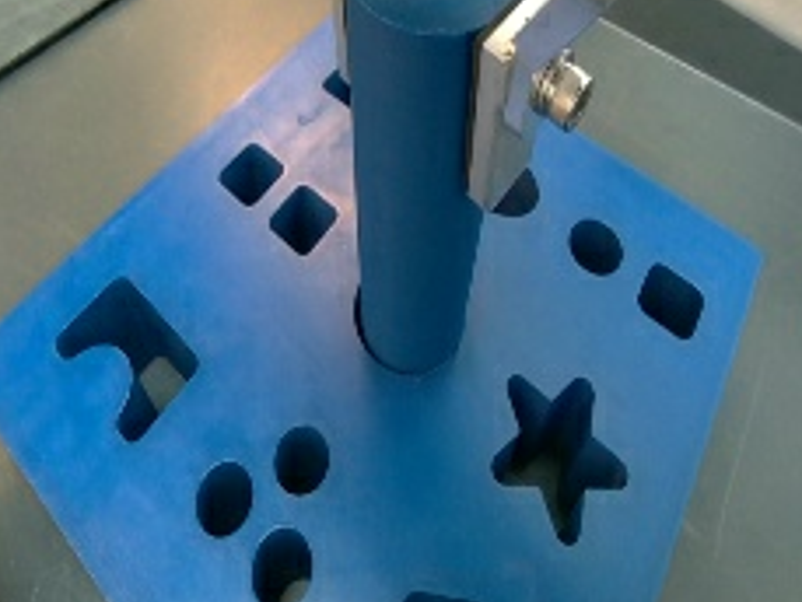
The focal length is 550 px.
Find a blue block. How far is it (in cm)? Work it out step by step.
Position in the image: (593, 355)
Edge pixels: (60, 266), (672, 535)
Apparent span = √((672 − 60)² + (535 − 266)²) = 669 px
True span ≈ 23.7 cm
Depth = focal length × true span ÷ apparent span = 550 × 23.7 ÷ 669 = 19.5 cm
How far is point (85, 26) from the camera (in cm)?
36.5
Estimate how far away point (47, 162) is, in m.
0.307
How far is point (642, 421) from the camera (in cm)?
19.4
